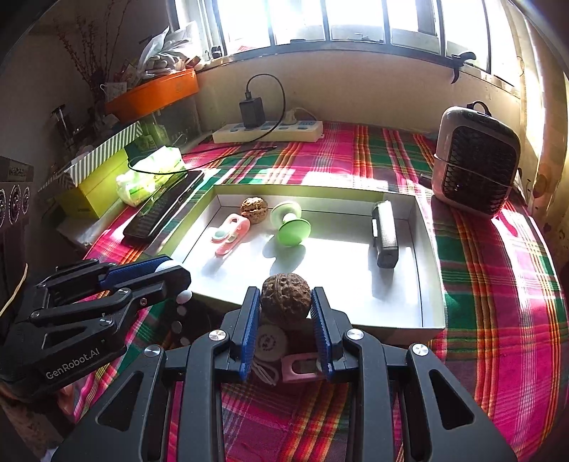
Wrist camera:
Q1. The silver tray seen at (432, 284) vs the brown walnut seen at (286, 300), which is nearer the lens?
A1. brown walnut

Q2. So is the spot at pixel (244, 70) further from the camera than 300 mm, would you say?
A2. Yes.

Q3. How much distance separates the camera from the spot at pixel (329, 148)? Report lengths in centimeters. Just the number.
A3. 37.8

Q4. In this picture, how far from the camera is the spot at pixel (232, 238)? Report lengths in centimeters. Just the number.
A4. 22.5

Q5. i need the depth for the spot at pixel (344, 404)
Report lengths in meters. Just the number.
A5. 0.116

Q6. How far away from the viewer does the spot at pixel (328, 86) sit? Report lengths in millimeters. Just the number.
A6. 429

